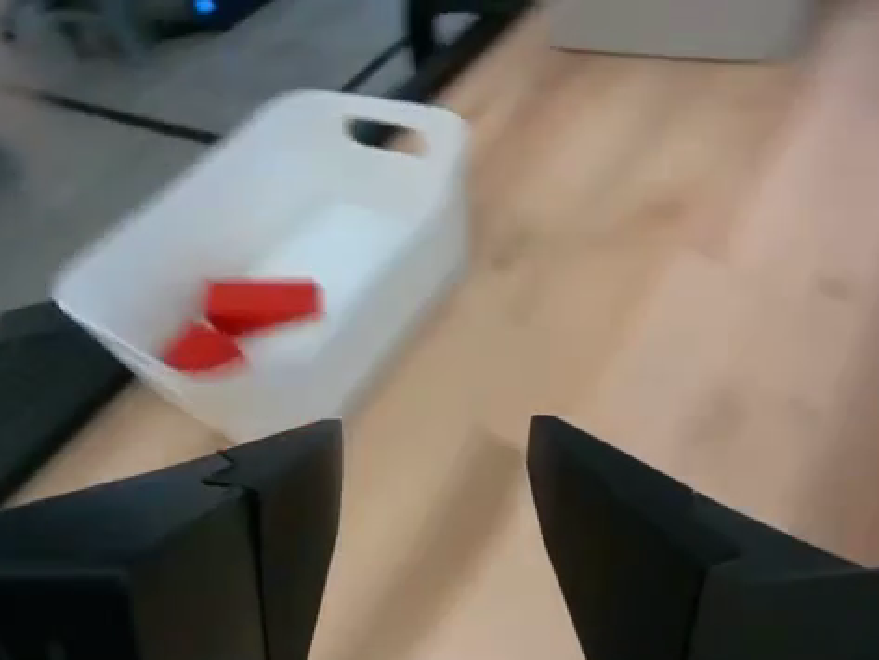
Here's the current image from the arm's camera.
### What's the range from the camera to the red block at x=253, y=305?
13.6 inches

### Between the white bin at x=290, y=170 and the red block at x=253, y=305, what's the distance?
4.1 inches

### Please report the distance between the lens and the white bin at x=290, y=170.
15.4 inches

